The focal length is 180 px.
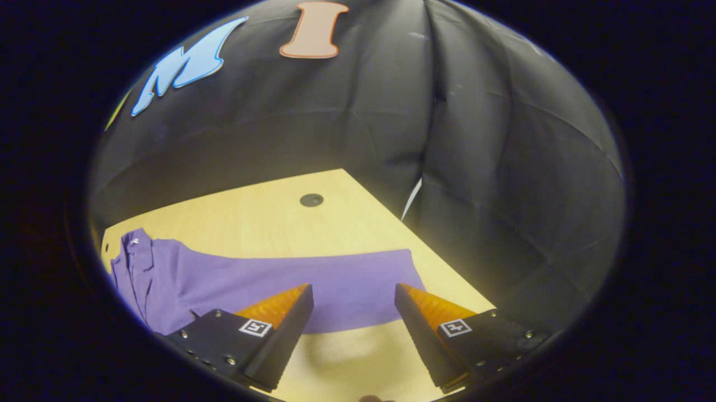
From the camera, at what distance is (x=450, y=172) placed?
1.419ft

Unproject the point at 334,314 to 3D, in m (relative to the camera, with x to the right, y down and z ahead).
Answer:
(-0.027, 0.140, 0.167)

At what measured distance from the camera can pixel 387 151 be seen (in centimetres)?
53.7

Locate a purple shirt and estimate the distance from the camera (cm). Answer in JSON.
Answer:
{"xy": [235, 285], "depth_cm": 17.8}

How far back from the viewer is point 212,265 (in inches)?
7.64

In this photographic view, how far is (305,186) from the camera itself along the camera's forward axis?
0.415 meters

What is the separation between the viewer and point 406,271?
0.226m

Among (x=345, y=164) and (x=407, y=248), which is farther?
(x=345, y=164)

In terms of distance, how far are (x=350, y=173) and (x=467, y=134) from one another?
37.9 cm

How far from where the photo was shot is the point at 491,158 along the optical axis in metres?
0.333

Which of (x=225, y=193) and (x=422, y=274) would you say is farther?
(x=225, y=193)

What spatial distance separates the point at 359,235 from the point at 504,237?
37.7 cm

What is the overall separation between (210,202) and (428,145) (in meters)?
0.625

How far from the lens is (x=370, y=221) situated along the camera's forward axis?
12.51 inches

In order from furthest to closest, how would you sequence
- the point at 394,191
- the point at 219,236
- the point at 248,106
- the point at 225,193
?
1. the point at 394,191
2. the point at 225,193
3. the point at 248,106
4. the point at 219,236

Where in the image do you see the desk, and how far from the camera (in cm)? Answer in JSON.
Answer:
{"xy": [263, 218], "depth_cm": 30.6}

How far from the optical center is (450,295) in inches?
7.32

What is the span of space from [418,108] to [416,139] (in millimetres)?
114

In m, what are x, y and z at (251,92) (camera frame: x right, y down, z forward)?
(-0.261, -0.311, 0.293)
